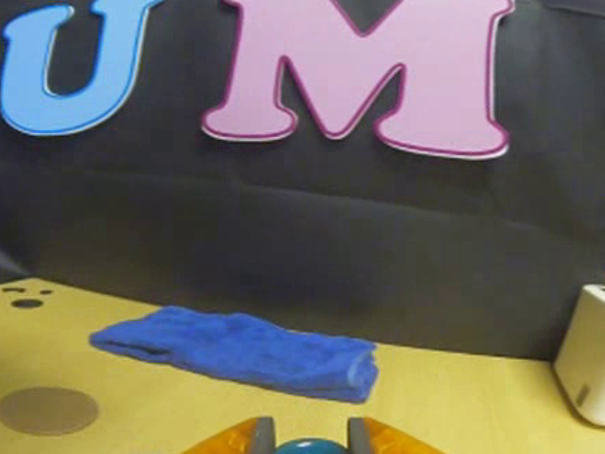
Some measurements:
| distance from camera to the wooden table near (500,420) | 14 inches |
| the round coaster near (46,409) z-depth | 12 inches |
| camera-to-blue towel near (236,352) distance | 19 inches |
